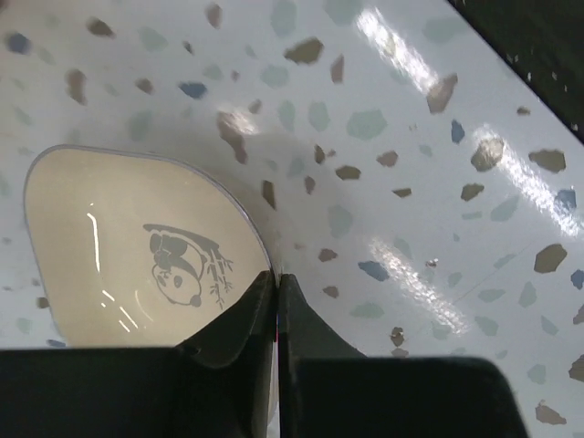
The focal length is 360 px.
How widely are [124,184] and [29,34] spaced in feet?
0.380

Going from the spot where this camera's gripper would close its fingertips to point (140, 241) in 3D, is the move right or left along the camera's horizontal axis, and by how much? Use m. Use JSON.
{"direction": "left", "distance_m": 0.074}

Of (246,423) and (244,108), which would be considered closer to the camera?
(246,423)

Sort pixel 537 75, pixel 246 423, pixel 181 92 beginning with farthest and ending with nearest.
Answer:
pixel 181 92 → pixel 537 75 → pixel 246 423

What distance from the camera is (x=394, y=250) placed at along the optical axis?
0.209m

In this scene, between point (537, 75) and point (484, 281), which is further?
point (484, 281)

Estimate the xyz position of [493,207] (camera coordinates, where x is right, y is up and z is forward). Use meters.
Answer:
(0.108, 0.008, 0.195)

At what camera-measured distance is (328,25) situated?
0.181 m

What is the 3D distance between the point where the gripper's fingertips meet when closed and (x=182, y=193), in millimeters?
66

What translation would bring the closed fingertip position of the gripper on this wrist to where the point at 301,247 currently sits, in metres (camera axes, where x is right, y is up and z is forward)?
(0.010, 0.009, 0.068)

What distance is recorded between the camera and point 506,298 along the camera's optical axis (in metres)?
0.208

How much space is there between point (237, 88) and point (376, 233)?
0.373 feet

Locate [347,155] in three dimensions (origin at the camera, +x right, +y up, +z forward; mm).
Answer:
(27, 37, 198)

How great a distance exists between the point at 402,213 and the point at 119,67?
18.2cm

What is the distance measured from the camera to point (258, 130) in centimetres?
20.1

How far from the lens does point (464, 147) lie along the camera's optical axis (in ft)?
0.619

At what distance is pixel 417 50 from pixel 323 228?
0.107m

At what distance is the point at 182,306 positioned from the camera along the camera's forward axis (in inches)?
7.53

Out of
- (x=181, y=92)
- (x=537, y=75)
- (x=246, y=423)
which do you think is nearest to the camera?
(x=246, y=423)

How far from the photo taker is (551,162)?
0.606ft

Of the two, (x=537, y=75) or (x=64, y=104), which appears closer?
(x=537, y=75)

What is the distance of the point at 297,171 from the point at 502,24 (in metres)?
0.124

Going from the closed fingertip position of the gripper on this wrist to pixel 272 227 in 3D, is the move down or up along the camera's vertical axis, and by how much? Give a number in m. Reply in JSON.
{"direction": "up", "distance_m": 0.021}

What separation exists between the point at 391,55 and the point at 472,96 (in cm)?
4.7

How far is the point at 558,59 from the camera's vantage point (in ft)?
0.557

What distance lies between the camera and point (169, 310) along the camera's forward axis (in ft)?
0.636

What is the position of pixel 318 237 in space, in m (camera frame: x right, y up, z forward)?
(0.012, -0.009, 0.214)
